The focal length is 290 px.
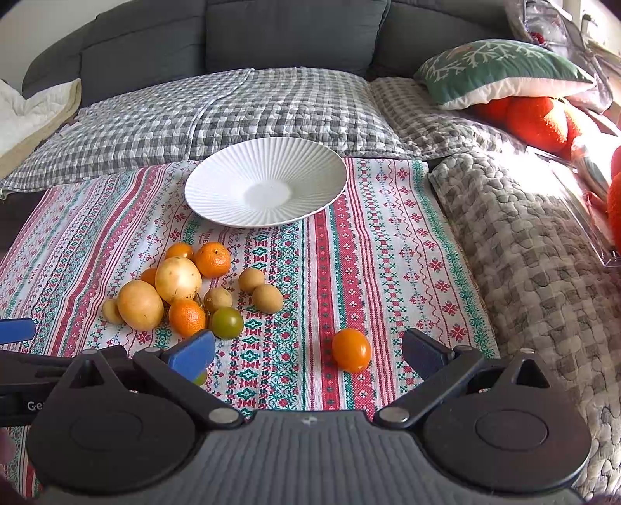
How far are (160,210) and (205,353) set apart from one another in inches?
12.27

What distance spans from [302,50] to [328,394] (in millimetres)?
883

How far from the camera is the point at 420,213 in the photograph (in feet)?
1.163

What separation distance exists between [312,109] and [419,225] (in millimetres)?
286

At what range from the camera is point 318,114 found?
445 mm

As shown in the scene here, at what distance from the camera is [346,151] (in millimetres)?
416

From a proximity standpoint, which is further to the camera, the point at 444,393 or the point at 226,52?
the point at 226,52

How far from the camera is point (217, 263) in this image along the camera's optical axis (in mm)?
280

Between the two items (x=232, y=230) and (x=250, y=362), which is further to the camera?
(x=232, y=230)

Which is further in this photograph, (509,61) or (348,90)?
(348,90)

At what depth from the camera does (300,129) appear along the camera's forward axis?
43.3 cm

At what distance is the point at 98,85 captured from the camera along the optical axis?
72.7 cm

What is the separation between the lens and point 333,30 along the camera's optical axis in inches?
25.35

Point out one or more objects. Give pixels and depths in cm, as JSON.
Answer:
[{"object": "orange tomato", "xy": [351, 349], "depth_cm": 21.8}, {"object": "grey sofa", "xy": [271, 35], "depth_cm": 66.6}, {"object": "green cushion", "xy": [500, 70], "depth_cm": 34.2}, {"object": "white ribbed plate", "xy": [266, 182], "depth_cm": 39.8}]

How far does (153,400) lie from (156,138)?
1.690ft

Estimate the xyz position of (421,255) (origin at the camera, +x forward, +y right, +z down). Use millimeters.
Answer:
(301, 124, -9)

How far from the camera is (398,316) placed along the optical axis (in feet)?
0.844

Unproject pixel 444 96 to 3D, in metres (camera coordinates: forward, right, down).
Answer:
(0.420, 0.248, -0.306)
